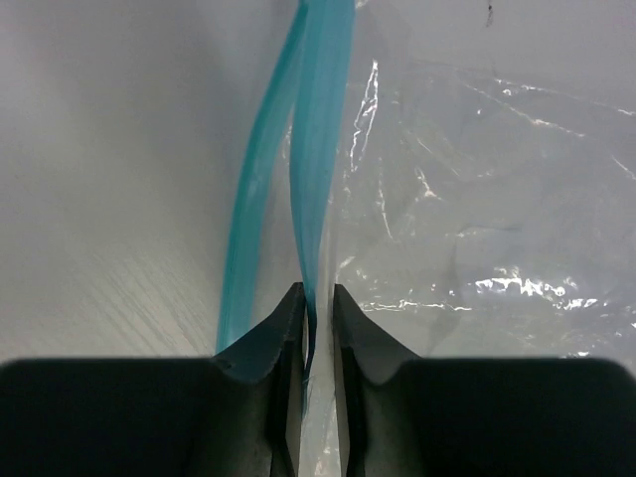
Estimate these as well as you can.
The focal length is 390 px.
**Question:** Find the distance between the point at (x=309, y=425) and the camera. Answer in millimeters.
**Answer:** 180 millimeters

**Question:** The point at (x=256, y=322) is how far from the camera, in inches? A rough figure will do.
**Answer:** 6 inches

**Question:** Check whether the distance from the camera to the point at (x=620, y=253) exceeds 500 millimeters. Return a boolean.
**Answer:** false

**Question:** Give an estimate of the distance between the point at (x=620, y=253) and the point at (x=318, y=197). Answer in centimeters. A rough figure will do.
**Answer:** 17 centimeters

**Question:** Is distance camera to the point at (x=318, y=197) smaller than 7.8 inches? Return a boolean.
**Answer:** true

